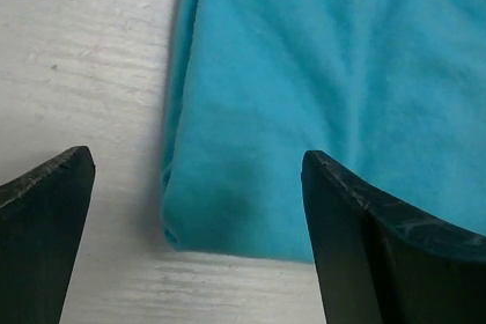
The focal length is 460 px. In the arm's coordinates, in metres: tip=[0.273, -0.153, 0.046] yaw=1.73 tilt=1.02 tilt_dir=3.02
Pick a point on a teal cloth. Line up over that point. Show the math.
Teal cloth: pixel (362, 6)
Going straight down, the gripper lands at: (182, 158)
Error right in the image ≈ 0.079 m
Error up in the image ≈ 0.062 m
Image right, in the arm's axes = (cos(yaw), sin(yaw)) = (cos(1.73), sin(1.73)) = (-0.159, 0.987)
Image up, in the arm's axes = (-sin(yaw), cos(yaw)) = (-0.987, -0.159)
Move = error right × image right + error up × image up = 0.079 × (-0.159, 0.987) + 0.062 × (-0.987, -0.159) = (-0.074, 0.068) m
Goal = tip + move = (0.273, -0.153) + (-0.074, 0.068) = (0.199, -0.085) m
Length of the move = √((-0.074)² + 0.068²) = 0.100 m
Already lined up (within 0.02 m)? 0.100 ≥ 0.02, so no
